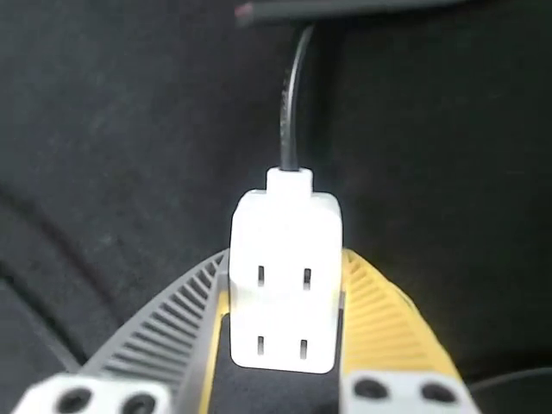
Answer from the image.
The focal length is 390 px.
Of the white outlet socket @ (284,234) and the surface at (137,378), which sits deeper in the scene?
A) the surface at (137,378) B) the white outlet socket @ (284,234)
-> B)
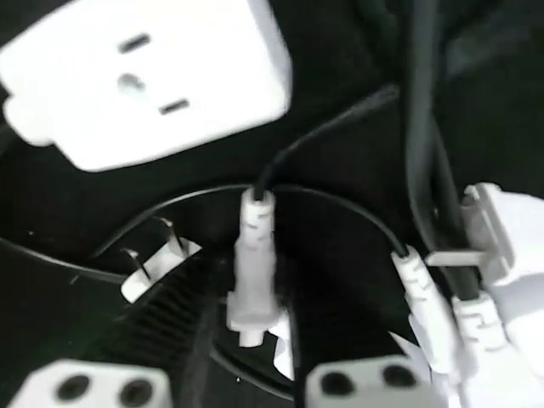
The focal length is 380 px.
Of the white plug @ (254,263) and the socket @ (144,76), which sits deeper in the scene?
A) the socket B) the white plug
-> B)
